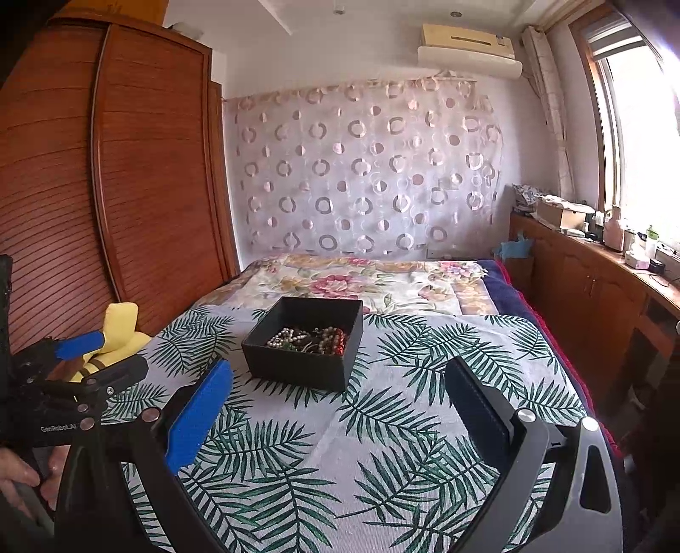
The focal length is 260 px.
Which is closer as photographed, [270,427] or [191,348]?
[270,427]

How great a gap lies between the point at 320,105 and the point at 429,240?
145.1 cm

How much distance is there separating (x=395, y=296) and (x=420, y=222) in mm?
1152

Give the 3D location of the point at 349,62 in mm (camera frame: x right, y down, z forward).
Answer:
(93, -1852, 1572)

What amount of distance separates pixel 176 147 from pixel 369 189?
147.8 centimetres

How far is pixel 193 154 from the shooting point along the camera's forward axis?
1054 millimetres

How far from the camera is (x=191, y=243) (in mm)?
1136

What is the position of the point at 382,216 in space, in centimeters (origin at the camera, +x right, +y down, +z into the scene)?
(35.9, -57.4, 207.0)

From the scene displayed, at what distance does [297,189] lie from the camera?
209.7 centimetres

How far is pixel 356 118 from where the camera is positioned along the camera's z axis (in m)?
1.769

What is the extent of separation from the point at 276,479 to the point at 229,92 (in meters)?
2.749

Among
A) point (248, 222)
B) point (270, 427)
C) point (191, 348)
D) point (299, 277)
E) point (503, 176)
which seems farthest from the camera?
point (248, 222)

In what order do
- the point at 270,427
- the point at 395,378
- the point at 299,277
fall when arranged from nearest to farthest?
the point at 270,427 → the point at 395,378 → the point at 299,277

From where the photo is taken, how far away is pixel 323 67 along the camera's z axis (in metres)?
1.622

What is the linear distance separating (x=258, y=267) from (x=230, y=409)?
125.5cm

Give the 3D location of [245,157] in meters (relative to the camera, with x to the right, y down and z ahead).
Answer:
(-0.834, -1.160, 2.033)

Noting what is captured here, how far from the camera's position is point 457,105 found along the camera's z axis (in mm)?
1544

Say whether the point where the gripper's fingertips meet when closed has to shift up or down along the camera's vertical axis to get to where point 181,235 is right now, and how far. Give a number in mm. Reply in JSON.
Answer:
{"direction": "up", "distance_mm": 278}

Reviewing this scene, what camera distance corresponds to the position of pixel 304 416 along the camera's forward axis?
260mm

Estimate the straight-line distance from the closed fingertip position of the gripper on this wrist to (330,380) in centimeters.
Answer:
17.1

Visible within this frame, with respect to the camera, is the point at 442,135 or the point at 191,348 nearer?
the point at 191,348

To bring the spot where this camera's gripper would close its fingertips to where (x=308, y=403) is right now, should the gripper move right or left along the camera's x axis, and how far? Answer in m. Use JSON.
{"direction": "left", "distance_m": 0.036}

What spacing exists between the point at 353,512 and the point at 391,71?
2.406 metres

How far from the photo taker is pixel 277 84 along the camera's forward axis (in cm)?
173.1

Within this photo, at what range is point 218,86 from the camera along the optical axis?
1.677 meters

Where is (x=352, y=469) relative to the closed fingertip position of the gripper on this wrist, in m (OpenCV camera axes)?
(0.012, 0.129, 0.067)
